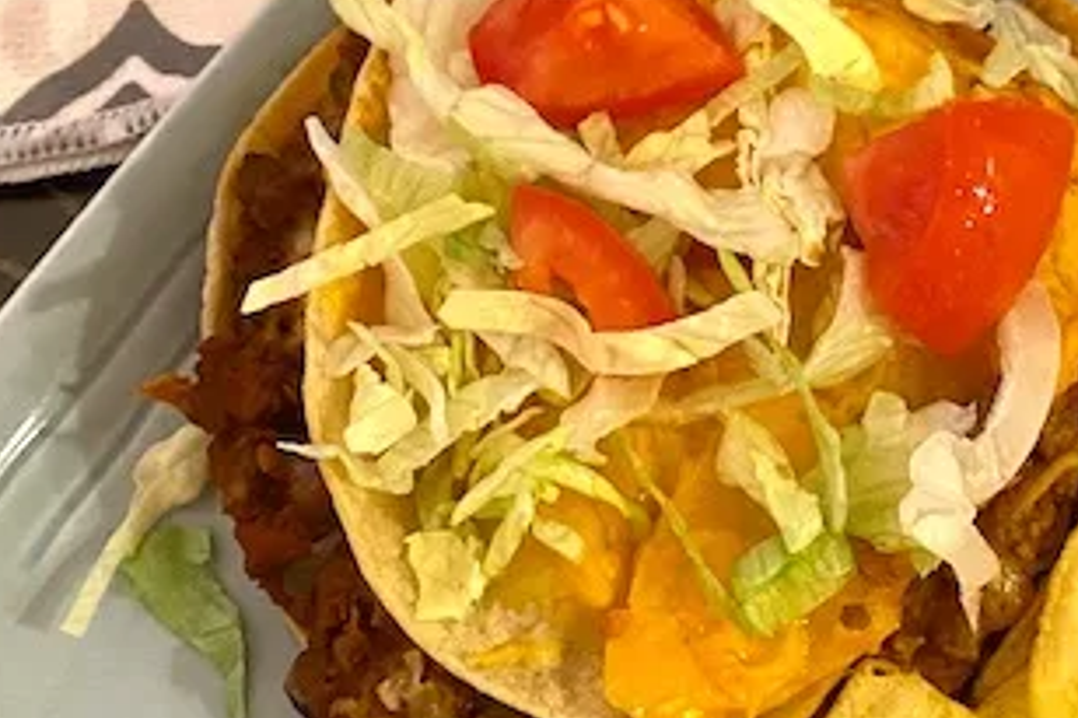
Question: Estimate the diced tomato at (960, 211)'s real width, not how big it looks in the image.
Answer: About 0.8in across.

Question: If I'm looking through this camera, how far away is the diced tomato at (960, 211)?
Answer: 11.9in or so.

